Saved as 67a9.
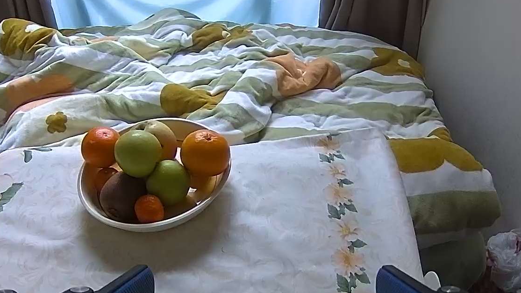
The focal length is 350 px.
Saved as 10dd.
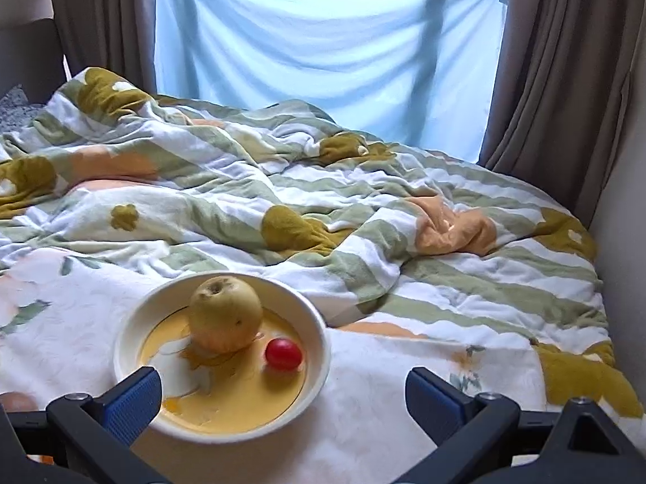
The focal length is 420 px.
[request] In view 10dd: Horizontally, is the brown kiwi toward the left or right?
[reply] left
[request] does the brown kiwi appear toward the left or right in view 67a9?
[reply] left
